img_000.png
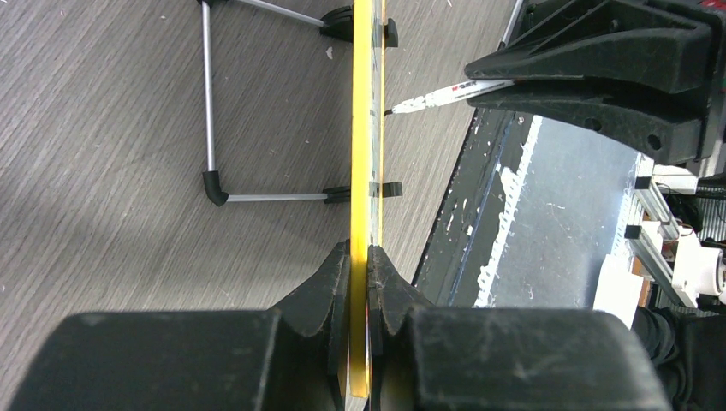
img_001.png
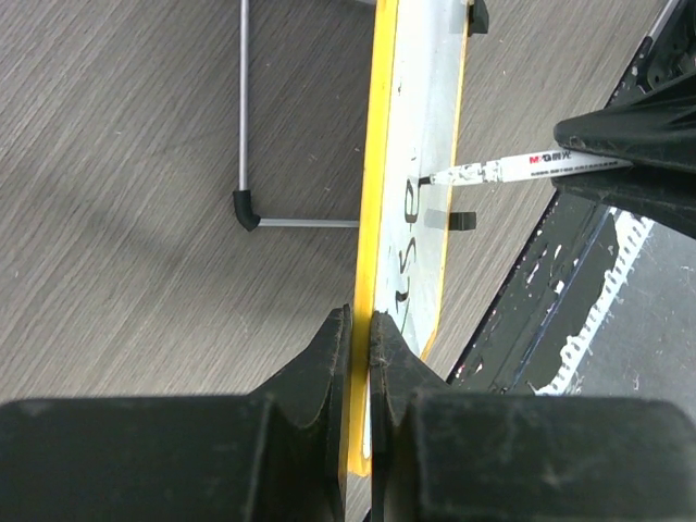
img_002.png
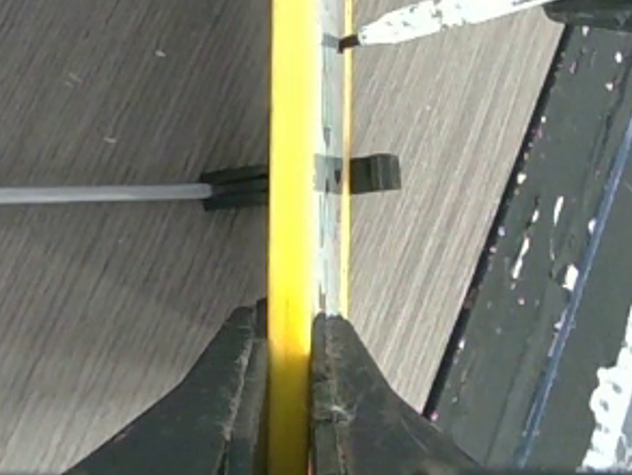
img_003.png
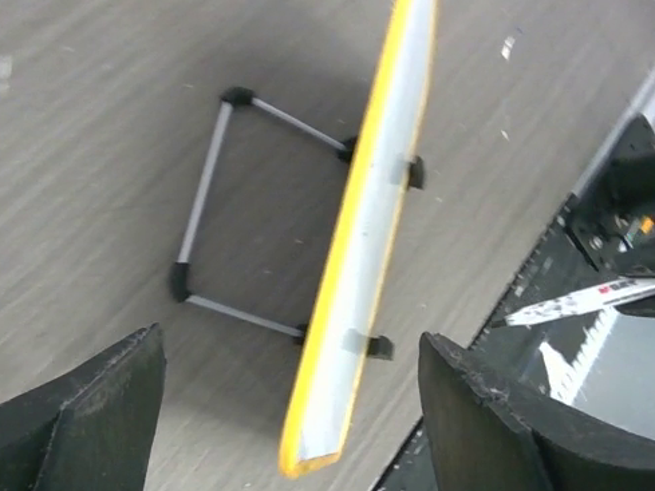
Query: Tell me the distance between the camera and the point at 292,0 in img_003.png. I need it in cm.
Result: 44.8
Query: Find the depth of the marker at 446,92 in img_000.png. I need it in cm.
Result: 23.3
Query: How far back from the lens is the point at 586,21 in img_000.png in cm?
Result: 19.6
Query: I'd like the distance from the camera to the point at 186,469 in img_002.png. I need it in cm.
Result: 8.3
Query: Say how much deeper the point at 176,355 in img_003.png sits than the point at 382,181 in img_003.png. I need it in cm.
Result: 7.4
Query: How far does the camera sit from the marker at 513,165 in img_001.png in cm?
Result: 18.1
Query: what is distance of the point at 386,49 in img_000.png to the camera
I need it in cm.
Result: 36.4
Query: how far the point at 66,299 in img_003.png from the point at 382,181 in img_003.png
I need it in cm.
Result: 19.7
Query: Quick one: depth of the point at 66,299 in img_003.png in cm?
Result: 33.3
